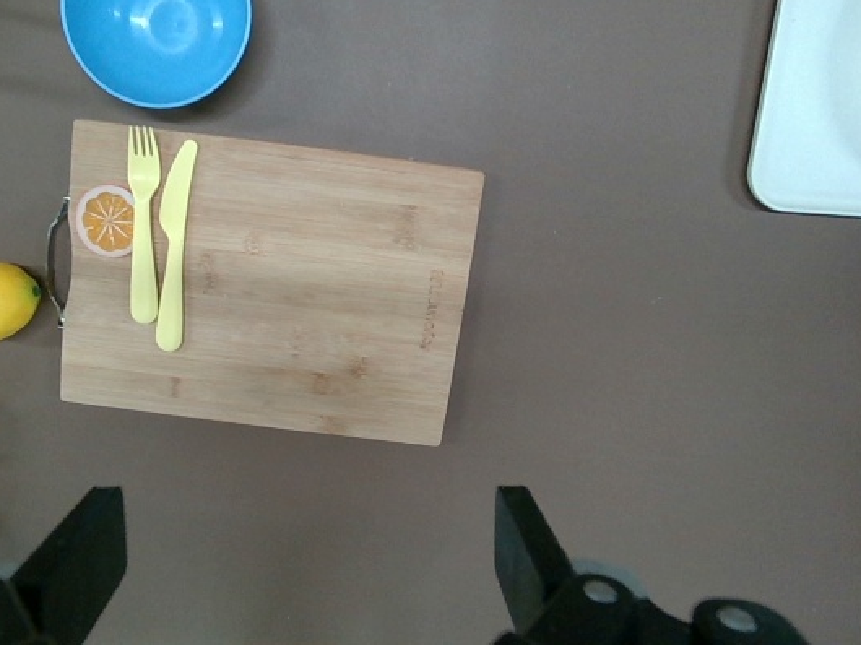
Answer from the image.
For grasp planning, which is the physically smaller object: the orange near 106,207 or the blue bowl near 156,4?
the orange
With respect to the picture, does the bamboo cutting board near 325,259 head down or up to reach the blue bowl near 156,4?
up
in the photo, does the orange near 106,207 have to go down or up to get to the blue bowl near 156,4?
up
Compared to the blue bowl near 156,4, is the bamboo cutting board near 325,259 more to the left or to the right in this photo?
right
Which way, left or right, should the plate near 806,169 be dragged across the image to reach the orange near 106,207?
left
